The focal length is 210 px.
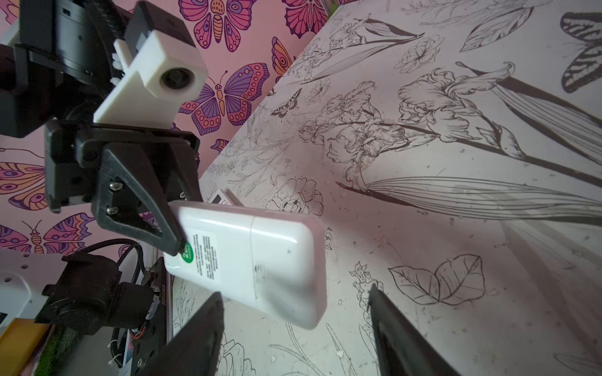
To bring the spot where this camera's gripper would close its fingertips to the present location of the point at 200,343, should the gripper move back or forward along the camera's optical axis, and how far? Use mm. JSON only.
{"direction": "back", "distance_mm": 21}

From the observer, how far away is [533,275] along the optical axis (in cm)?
13.8

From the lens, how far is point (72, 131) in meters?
0.140

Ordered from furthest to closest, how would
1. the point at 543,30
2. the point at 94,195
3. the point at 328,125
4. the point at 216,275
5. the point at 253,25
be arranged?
the point at 253,25
the point at 328,125
the point at 543,30
the point at 94,195
the point at 216,275

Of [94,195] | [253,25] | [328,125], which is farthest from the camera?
[253,25]

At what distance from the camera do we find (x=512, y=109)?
19.3 cm

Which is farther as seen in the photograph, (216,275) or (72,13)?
(72,13)

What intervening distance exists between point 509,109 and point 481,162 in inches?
2.24

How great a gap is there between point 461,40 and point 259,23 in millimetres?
485

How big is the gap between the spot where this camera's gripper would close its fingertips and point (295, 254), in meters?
0.020

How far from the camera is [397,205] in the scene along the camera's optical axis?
0.702 feet

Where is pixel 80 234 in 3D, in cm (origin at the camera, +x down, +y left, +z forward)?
(12.9, 57.5, 56.7)

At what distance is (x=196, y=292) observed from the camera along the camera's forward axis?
0.346m

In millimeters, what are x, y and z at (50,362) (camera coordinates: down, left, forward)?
(395, 576, 498)

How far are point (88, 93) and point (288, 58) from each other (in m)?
0.546

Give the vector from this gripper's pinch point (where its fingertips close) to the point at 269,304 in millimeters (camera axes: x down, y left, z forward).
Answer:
(9, 13, 18)

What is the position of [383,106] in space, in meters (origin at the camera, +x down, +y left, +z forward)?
(-0.100, -0.122, 0.293)

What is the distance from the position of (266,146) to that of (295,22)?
0.401 metres

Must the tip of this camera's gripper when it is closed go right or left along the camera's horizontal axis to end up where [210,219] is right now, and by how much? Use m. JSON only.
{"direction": "left", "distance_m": 0.050}

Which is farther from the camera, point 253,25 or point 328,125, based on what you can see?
point 253,25

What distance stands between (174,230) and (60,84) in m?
0.201

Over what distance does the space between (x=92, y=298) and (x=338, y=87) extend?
492 millimetres

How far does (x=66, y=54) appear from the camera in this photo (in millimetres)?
173

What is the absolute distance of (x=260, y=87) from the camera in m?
0.632

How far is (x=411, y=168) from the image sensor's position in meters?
0.224

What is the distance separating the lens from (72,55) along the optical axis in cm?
17.2

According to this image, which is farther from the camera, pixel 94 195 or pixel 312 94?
pixel 312 94
